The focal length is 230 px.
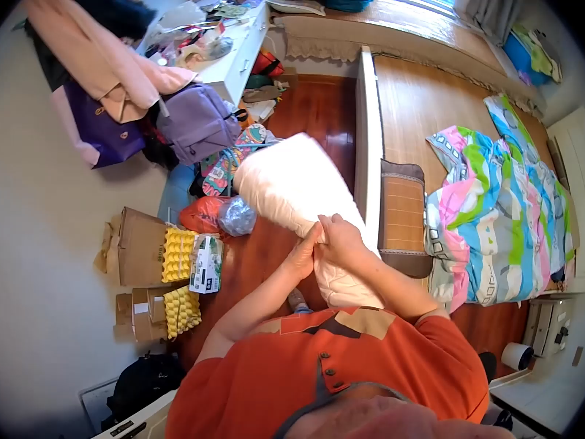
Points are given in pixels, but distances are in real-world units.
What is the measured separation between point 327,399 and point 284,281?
28.1 centimetres

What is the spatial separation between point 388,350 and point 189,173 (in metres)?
1.471

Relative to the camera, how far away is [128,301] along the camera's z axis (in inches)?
33.78

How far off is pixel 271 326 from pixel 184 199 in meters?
1.198

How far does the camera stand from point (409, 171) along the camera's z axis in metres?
0.915

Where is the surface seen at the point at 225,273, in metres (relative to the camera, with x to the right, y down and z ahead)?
(-0.423, 0.341, 1.363)

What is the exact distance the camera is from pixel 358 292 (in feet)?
1.382

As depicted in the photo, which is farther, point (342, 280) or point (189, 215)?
point (189, 215)

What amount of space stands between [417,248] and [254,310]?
711 mm

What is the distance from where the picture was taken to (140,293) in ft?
3.150

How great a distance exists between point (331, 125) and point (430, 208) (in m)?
0.932

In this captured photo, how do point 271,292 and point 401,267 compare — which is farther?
point 401,267

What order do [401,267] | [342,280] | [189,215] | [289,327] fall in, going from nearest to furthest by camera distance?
1. [289,327]
2. [342,280]
3. [401,267]
4. [189,215]

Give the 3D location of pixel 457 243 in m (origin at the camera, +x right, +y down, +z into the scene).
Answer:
(0.658, 0.086, 0.719)

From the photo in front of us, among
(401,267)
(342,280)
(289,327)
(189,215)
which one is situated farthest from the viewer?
(189,215)

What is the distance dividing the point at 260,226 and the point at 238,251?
0.679 feet

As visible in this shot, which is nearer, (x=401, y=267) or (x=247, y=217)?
(x=401, y=267)

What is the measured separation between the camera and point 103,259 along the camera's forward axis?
2.296 feet

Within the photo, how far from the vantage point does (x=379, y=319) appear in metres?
0.302

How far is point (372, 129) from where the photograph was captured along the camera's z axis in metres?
0.961

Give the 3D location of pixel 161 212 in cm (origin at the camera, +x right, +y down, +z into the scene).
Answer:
(-75.4, -5.0, 114.1)

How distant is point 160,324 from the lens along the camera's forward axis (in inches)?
40.08

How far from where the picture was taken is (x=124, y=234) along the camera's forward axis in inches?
29.85
